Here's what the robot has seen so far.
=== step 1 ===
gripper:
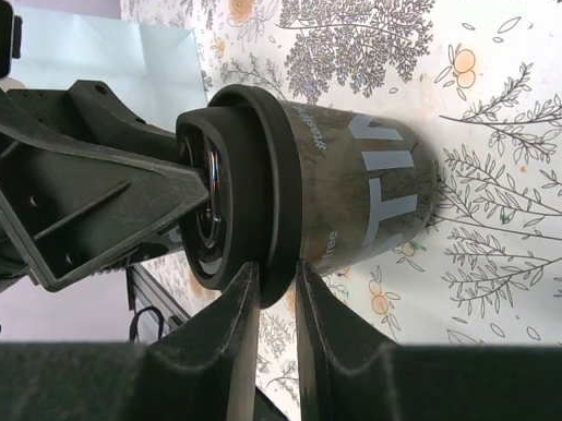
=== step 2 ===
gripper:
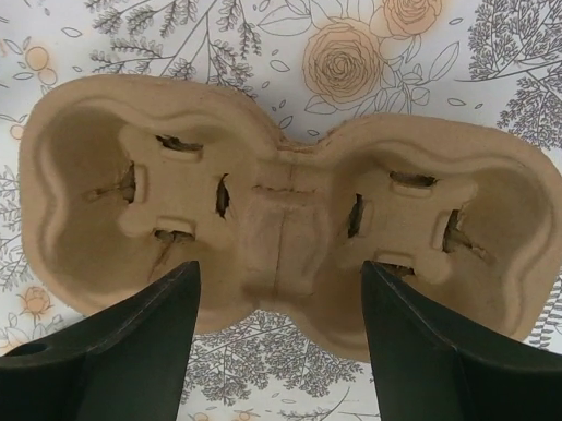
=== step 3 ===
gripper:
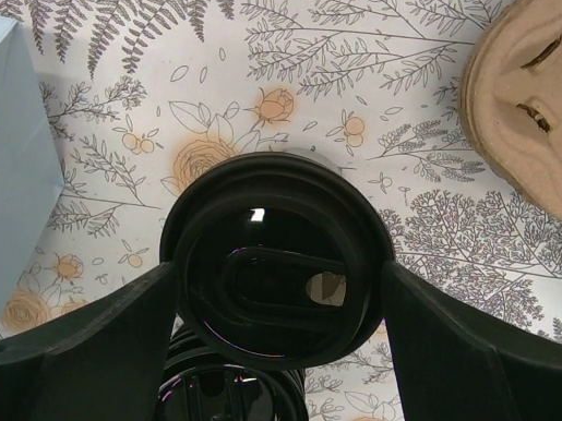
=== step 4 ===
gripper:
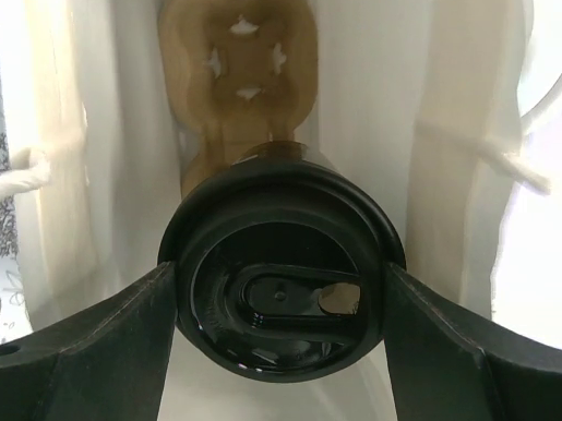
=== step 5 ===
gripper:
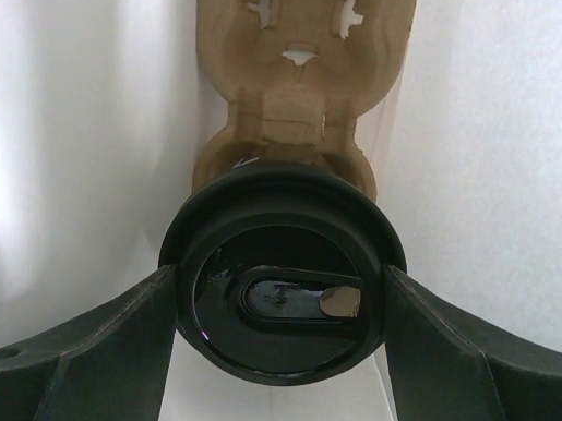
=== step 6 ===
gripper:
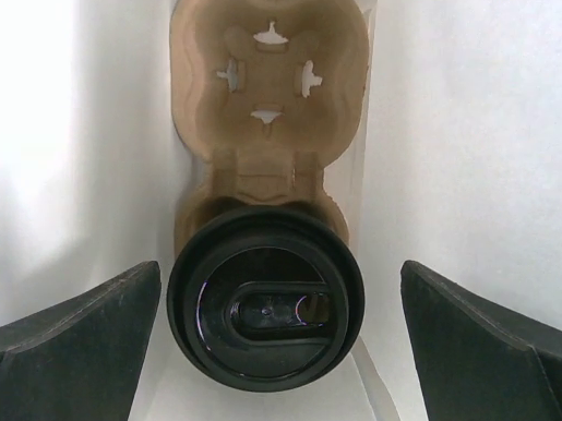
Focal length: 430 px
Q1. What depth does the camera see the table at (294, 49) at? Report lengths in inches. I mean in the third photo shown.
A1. I'd say 8.9 inches.

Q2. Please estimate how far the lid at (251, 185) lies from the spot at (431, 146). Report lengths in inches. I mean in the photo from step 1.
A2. About 4.1 inches, straight-line.

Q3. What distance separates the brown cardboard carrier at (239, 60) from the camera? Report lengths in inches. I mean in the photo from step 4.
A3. Looks like 9.2 inches.

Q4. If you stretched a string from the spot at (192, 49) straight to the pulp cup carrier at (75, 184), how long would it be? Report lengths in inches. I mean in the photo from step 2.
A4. Roughly 3.5 inches in a straight line.

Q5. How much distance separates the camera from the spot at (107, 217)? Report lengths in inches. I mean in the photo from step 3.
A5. Estimated at 10.5 inches.

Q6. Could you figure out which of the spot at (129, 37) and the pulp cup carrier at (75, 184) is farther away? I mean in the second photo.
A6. Probably the spot at (129, 37).

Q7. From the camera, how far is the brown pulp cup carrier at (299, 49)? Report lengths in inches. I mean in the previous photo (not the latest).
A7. Roughly 6.3 inches from the viewpoint.

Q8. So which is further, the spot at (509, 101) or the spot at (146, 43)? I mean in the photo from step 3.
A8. Probably the spot at (146, 43).

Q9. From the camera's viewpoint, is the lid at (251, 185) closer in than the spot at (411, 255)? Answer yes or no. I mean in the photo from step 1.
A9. Yes

